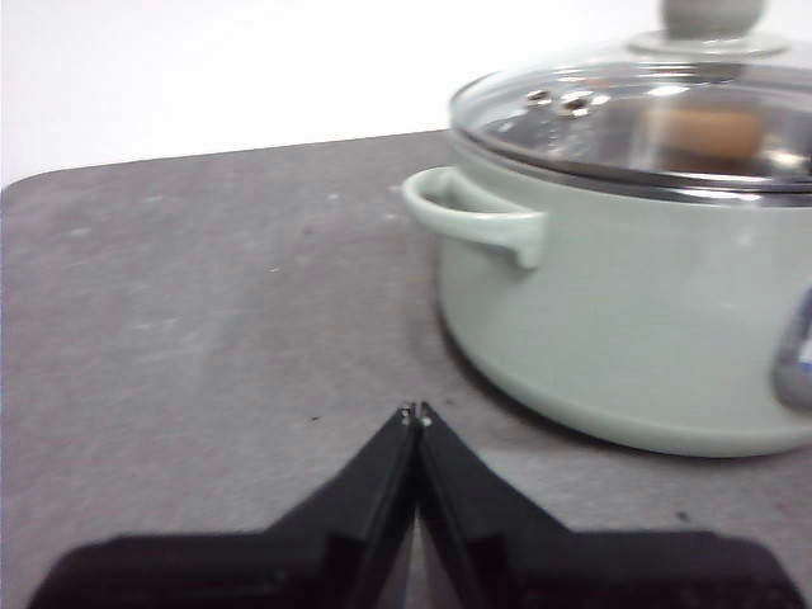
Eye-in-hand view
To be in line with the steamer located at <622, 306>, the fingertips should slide 7.9 cm to the right.
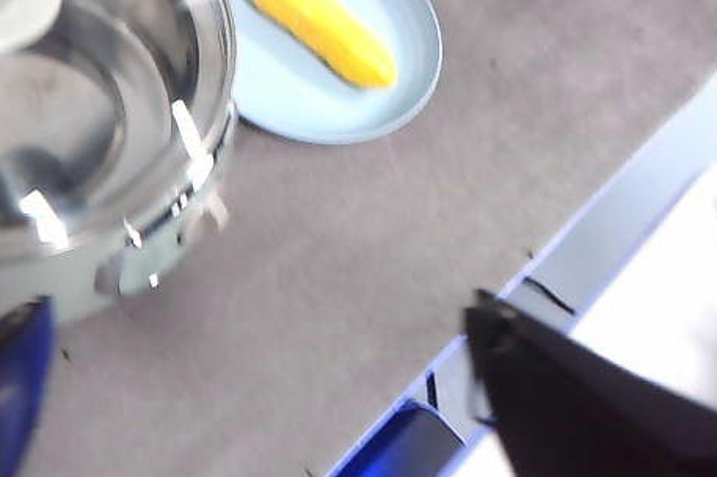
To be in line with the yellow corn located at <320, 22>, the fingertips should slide 4.3 cm to the right.
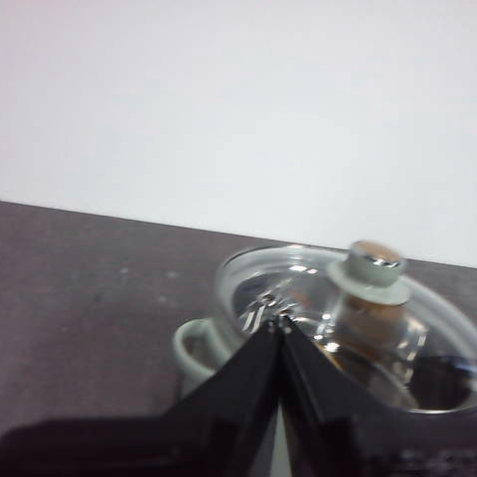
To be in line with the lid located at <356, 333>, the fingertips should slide 6.6 cm to the right.
